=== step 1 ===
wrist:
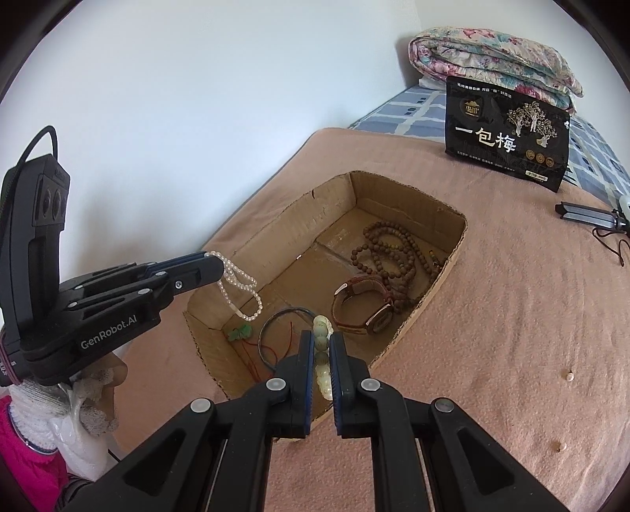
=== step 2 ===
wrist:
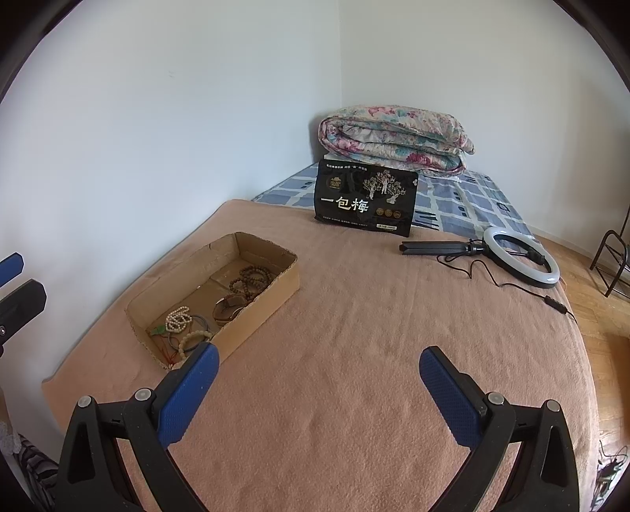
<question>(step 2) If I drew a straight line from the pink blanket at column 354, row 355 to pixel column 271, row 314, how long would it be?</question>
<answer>My estimate is 14.0 cm.</answer>
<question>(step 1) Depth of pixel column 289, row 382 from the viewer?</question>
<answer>Approximately 8.1 cm.</answer>
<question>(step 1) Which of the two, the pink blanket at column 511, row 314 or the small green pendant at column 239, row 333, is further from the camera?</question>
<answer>The more distant is the small green pendant.</answer>
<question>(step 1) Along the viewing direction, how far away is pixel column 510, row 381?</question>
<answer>About 15.1 cm from the camera.</answer>
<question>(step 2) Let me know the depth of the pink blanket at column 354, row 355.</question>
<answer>Maybe 30.7 cm.</answer>
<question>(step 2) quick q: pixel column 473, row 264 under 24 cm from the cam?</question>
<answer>Nope.</answer>
